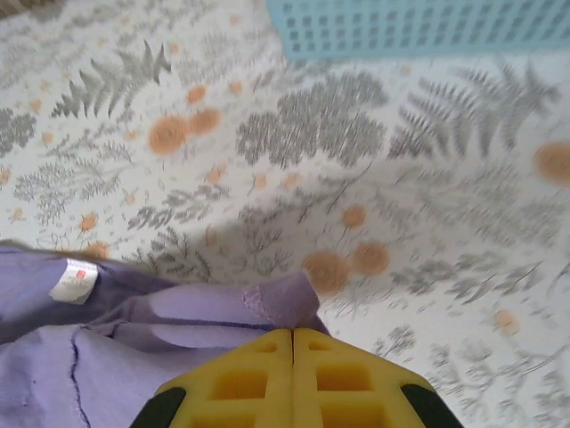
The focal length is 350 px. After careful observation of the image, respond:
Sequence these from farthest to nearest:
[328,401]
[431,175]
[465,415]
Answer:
[431,175] → [465,415] → [328,401]

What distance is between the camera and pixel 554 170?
0.282m

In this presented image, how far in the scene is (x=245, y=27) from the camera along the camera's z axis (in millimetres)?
400

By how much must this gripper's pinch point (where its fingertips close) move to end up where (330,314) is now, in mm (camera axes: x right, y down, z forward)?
(33, 44, 183)

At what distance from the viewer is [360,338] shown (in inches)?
10.46

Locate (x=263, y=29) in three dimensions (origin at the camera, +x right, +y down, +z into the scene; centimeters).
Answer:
(-2.8, -20.9, 39.4)

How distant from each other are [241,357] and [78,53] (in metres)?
0.504

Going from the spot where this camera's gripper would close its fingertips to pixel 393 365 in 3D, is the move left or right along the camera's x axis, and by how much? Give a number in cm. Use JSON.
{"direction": "right", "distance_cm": 2.1}

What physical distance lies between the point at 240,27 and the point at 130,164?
0.664 ft

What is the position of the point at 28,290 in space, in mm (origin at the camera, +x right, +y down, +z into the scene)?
(-239, 70, 317)

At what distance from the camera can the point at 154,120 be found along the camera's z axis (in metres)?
0.377

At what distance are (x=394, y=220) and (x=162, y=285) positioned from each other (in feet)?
0.683

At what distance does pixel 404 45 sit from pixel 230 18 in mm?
210

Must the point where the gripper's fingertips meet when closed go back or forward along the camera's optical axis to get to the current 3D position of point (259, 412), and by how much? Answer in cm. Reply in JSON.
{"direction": "back", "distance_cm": 3.5}

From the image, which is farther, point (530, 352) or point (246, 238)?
point (246, 238)

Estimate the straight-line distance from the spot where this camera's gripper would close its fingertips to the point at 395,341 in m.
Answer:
0.195

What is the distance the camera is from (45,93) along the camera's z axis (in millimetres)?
424

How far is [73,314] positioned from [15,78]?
0.337m

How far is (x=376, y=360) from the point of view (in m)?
0.073

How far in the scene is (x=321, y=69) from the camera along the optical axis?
0.359 m

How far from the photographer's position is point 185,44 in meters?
0.409

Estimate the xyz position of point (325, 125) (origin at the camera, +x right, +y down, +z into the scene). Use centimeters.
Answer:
(3.7, -8.5, 33.6)

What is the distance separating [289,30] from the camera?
0.326m

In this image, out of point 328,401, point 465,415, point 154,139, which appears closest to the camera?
point 328,401

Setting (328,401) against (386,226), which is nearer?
(328,401)

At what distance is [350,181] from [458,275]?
0.381ft

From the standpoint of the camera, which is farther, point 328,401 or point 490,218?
point 490,218
